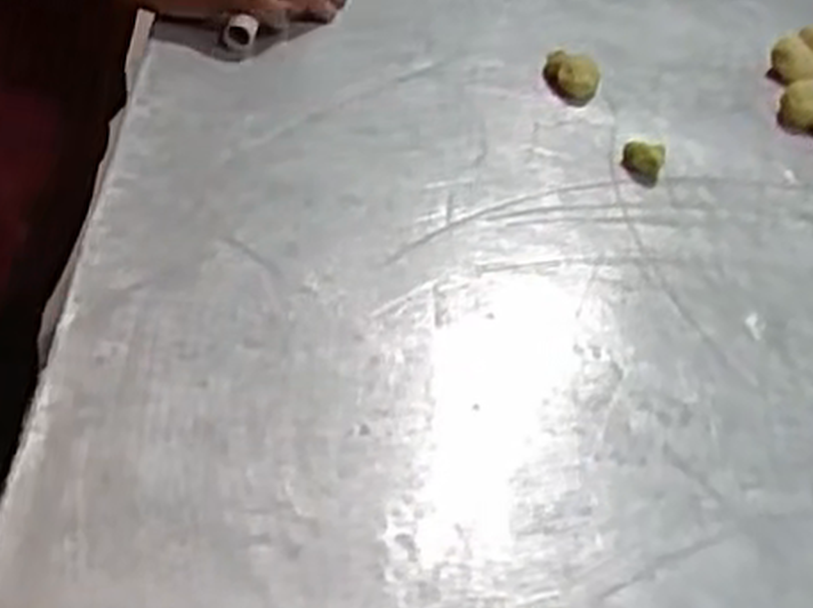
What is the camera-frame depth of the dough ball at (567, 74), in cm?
85.9
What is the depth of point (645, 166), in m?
0.794
